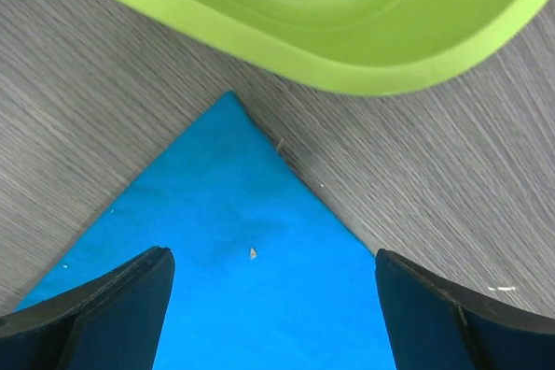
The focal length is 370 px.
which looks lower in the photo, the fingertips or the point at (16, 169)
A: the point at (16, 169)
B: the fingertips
B
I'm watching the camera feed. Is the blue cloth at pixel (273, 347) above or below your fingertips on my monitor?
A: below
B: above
A
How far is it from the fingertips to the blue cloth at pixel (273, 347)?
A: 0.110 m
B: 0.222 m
A
